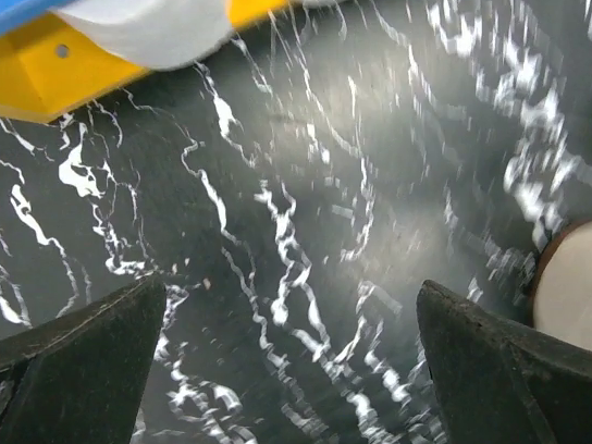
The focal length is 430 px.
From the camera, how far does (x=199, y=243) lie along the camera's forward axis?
1.124ft

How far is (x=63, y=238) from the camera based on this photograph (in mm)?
342

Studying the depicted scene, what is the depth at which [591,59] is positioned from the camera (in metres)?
0.326

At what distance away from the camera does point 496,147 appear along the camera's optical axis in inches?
13.15

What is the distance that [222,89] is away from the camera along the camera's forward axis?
328 millimetres

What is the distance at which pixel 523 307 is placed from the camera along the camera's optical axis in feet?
1.147

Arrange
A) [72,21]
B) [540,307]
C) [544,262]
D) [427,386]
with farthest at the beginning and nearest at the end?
[427,386]
[544,262]
[540,307]
[72,21]

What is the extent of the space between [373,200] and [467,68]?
0.122 m

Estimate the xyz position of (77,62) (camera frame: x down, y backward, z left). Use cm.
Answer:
(-11.6, -31.0, 15.9)

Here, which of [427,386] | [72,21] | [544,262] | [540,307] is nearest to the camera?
[72,21]

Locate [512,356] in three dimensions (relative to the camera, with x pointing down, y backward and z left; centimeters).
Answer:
(2.6, -8.3, -4.3)

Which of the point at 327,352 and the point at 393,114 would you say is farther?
the point at 327,352

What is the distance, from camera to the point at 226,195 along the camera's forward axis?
13.30 inches

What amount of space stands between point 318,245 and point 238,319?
0.090m

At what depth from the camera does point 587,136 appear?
1.092ft

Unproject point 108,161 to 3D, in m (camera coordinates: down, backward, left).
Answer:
(-0.047, -0.334, 0.148)

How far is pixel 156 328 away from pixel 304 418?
0.858 feet

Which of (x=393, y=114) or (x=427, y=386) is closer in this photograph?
(x=393, y=114)

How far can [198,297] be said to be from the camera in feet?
1.142

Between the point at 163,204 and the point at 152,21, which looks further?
the point at 163,204

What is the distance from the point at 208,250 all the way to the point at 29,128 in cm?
16.8

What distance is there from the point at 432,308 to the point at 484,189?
239 mm

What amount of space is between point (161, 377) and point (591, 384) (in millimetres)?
352
